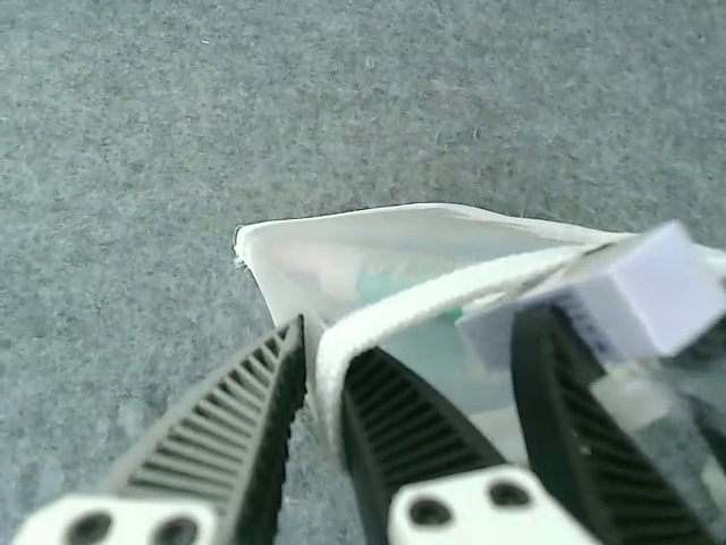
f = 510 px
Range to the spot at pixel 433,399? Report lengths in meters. approx. 0.103 m
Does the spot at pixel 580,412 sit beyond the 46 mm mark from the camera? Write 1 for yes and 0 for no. 1
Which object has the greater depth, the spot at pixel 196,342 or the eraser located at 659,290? the spot at pixel 196,342
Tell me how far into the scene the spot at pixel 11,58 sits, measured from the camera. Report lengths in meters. approx. 0.298 m
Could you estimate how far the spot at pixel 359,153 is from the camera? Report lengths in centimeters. approx. 31.1 cm
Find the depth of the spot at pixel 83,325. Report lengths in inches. approx. 10.7 in
